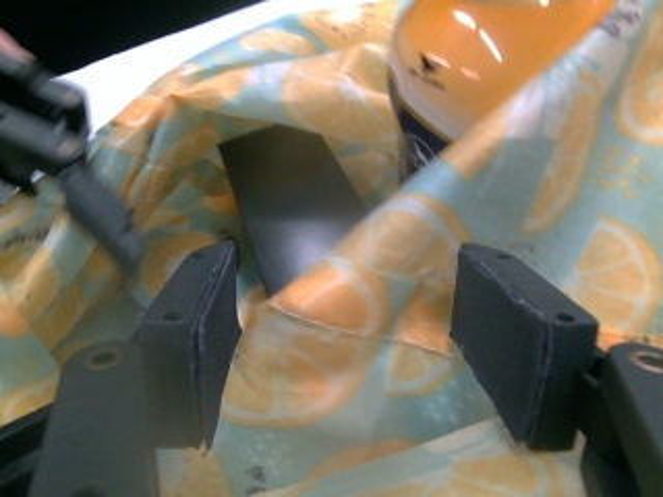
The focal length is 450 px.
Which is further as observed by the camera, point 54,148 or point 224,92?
point 224,92

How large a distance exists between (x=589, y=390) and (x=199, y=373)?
2.31 inches

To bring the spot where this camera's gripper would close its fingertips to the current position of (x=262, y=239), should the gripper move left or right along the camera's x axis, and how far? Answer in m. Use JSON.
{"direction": "left", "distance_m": 0.030}

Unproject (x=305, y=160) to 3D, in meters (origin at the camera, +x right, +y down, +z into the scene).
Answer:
(-0.012, -0.039, 0.200)

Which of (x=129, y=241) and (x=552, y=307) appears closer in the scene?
(x=552, y=307)

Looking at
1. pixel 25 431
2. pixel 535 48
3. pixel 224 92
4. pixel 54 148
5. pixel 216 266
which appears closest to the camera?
pixel 25 431

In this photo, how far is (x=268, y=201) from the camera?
0.188 metres

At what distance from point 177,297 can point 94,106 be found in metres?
0.357

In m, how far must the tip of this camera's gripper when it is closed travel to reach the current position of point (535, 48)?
0.071

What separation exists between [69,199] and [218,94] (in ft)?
0.235

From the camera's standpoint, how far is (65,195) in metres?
0.148

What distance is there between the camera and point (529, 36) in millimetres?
109

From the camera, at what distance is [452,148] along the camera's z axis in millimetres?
123

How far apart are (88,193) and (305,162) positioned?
0.293 ft

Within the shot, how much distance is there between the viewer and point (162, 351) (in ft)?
0.207

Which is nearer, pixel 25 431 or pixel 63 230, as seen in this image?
pixel 25 431

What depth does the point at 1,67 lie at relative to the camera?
0.144 metres

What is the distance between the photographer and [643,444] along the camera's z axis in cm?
5.6

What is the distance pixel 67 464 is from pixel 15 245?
15.5 centimetres

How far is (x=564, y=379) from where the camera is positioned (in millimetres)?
74

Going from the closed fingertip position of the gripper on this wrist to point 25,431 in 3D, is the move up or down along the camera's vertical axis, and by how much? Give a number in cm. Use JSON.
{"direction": "down", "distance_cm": 1.9}

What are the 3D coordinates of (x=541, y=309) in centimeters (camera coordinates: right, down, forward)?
(3.4, 1.0, 7.5)

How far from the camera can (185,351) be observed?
0.206 feet

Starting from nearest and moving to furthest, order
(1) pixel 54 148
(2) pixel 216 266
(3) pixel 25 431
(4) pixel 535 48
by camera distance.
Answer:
1. (3) pixel 25 431
2. (2) pixel 216 266
3. (4) pixel 535 48
4. (1) pixel 54 148

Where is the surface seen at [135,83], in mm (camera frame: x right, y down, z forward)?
(-169, -142, 376)

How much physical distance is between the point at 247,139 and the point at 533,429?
175 mm

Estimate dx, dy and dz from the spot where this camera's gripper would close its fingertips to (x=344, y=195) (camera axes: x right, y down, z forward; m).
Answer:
(0.003, -0.028, 0.074)
